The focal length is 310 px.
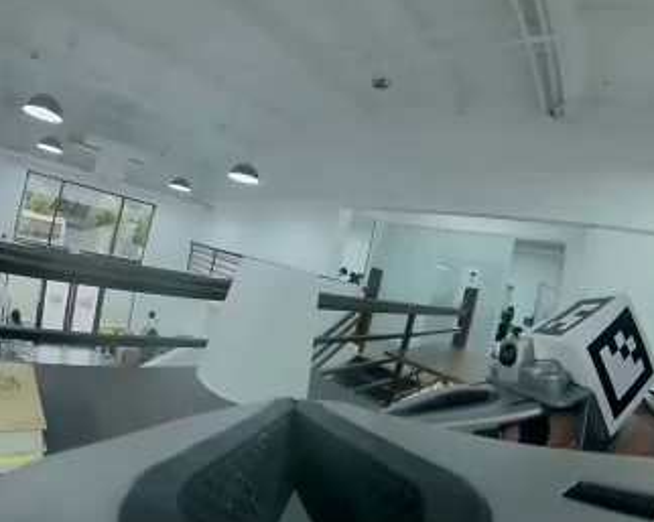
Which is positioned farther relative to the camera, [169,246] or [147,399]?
[169,246]

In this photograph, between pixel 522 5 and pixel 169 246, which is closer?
pixel 522 5

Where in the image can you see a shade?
(263, 330)

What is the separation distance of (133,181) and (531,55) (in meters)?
7.407

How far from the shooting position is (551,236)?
4.641 meters

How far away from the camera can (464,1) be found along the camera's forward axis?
224.4cm

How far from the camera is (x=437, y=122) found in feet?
13.886

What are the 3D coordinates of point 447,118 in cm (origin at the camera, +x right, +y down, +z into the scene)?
(178.9, -204.7, 414.2)

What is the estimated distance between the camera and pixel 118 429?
487 mm

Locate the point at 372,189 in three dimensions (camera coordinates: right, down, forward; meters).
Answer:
(0.747, -1.144, 4.895)

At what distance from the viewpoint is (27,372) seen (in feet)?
1.395

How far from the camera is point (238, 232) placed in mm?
6723

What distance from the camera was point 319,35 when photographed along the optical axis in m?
3.123

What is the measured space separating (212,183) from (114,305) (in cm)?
367.7

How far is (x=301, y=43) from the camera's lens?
3.299m

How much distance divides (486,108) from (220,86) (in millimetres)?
4034

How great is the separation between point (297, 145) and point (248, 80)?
1.767 meters

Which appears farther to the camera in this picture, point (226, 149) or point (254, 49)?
point (226, 149)
